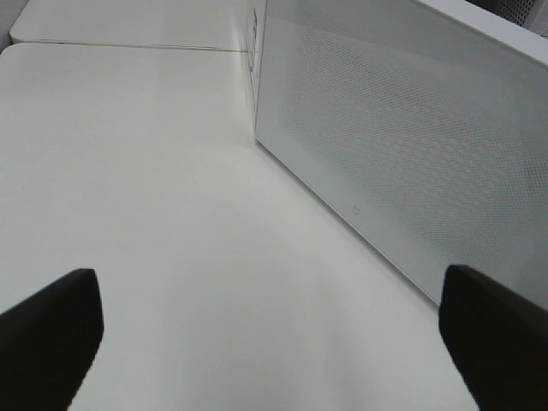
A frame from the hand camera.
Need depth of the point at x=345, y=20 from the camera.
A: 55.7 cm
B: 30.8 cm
B
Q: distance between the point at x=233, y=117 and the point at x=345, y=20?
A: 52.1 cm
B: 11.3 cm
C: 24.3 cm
C
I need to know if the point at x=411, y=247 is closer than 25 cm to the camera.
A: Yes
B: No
B
